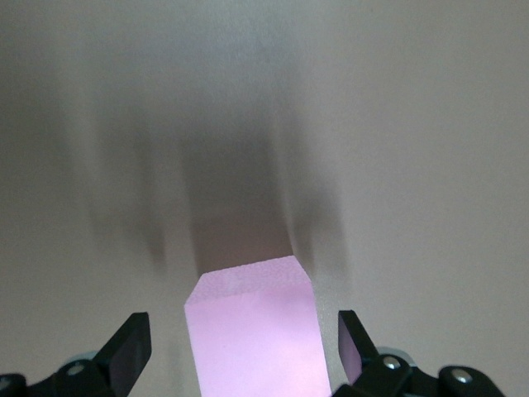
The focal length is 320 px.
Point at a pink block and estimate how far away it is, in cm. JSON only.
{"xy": [252, 331], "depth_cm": 14.5}
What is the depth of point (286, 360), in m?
0.145
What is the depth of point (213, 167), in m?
0.205
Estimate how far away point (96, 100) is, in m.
0.201
